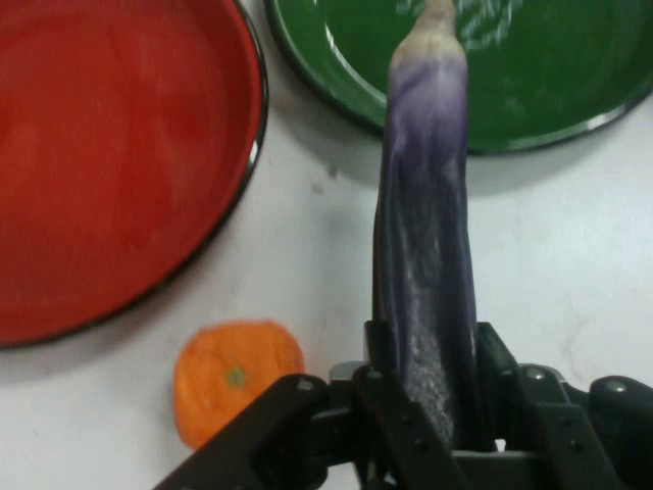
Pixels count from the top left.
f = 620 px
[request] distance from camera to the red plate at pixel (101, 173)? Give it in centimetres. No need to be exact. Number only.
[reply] 33
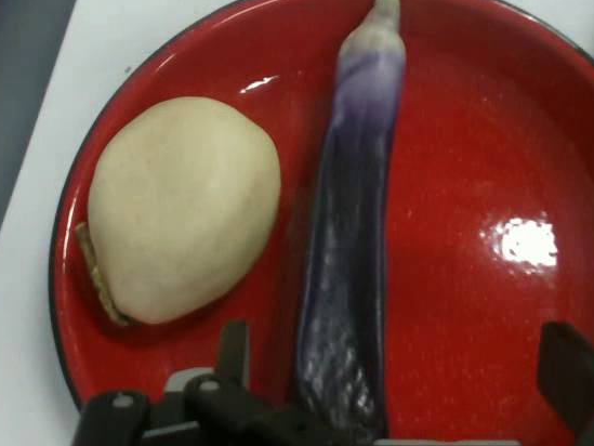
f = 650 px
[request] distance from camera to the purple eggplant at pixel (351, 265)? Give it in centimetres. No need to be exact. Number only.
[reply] 25
